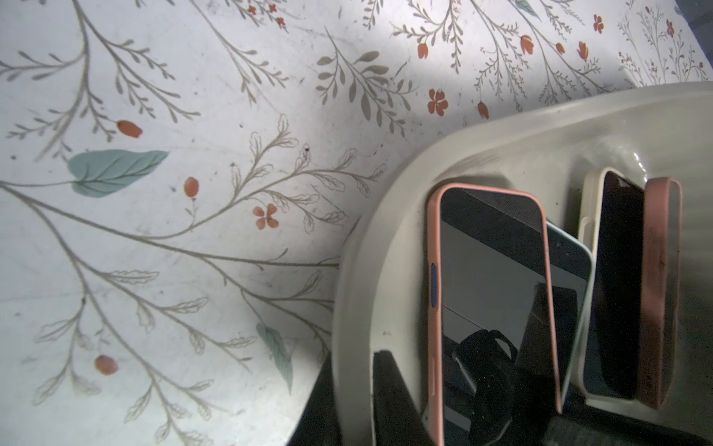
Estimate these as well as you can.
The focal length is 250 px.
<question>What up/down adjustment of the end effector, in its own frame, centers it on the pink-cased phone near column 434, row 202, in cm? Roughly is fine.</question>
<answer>up: 4 centimeters</answer>
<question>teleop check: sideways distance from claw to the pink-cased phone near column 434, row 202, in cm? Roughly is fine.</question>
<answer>right: 4 centimeters</answer>
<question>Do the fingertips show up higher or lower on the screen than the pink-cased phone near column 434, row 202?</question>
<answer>lower</answer>
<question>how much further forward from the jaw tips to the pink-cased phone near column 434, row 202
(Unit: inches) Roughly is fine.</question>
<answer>2 inches</answer>
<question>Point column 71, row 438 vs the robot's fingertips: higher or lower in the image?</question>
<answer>lower</answer>
